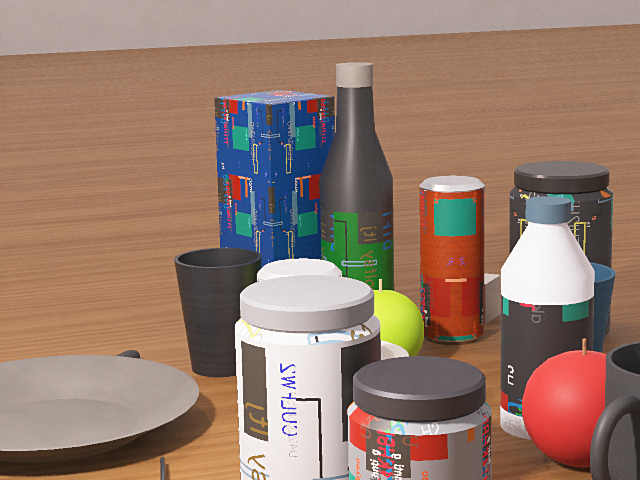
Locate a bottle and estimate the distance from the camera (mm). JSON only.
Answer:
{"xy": [542, 302], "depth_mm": 954}

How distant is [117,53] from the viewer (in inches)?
154.06

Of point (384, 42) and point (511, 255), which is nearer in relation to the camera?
point (511, 255)

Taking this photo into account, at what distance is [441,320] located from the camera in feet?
3.903

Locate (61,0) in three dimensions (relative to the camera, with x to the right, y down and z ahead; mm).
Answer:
(-705, -654, 3954)

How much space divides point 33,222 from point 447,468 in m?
1.067

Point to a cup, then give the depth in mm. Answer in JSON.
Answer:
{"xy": [214, 304], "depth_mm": 1106}

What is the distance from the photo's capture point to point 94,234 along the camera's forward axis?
1.652 m

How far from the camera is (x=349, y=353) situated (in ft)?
2.623

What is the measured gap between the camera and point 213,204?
1810mm

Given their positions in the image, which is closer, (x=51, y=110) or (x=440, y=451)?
(x=440, y=451)

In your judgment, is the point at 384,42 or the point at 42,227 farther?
the point at 384,42

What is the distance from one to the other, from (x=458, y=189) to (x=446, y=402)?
44.1 cm

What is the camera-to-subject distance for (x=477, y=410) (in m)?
0.764

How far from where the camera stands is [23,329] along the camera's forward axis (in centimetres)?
127.1

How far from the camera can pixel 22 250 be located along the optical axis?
1579mm

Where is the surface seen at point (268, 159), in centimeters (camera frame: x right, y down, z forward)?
(-4.2, -6.5, 117.4)

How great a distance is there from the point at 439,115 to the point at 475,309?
55.21 inches

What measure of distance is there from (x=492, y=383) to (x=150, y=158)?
1164 mm
